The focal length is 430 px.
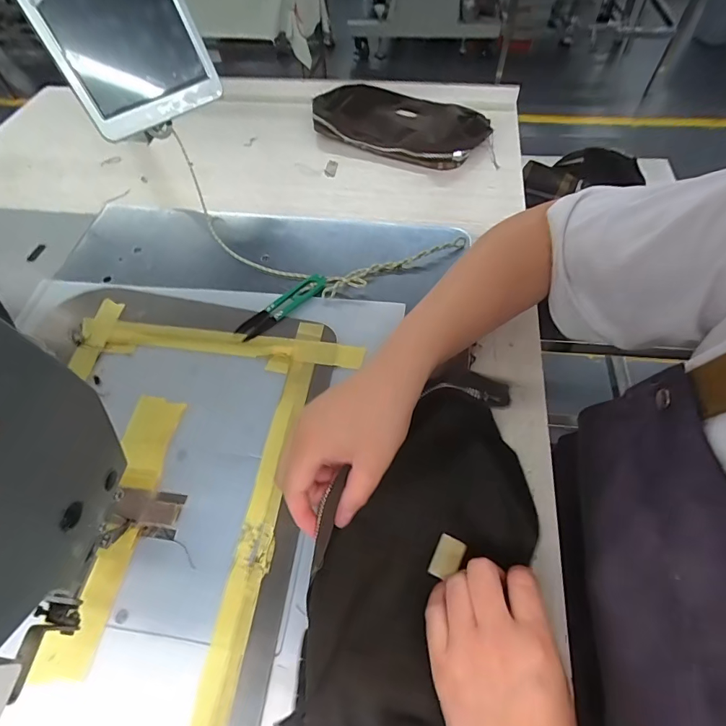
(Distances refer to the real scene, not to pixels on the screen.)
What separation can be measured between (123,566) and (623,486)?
345mm

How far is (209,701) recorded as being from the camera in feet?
0.880

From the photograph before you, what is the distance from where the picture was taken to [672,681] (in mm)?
195

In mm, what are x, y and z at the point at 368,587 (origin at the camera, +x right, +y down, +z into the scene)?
(4, 150, 284)

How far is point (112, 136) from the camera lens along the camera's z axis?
0.471 metres

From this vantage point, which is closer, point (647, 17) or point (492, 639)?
point (492, 639)

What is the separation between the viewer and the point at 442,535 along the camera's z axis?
12.16 inches

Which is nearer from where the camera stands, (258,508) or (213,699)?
(213,699)

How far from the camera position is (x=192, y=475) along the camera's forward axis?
1.137 feet

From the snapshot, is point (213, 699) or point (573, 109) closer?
point (213, 699)

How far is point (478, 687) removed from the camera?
0.727 ft

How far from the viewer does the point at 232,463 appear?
35.2 cm

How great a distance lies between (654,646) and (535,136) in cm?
211.8

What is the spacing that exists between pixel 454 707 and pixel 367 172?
0.571 m

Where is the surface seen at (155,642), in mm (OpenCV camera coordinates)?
(-140, 189, 288)

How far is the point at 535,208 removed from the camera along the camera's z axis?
14.66 inches

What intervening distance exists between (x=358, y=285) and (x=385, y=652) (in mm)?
313

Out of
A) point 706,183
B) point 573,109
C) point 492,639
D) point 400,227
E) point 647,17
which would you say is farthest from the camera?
point 573,109

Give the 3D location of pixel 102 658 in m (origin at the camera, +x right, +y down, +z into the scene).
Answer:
(-0.174, 0.198, 0.285)

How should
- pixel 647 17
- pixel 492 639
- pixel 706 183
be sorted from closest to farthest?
pixel 492 639
pixel 706 183
pixel 647 17

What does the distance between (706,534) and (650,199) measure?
21.0cm

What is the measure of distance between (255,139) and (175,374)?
42.3 centimetres

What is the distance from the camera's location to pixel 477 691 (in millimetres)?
221
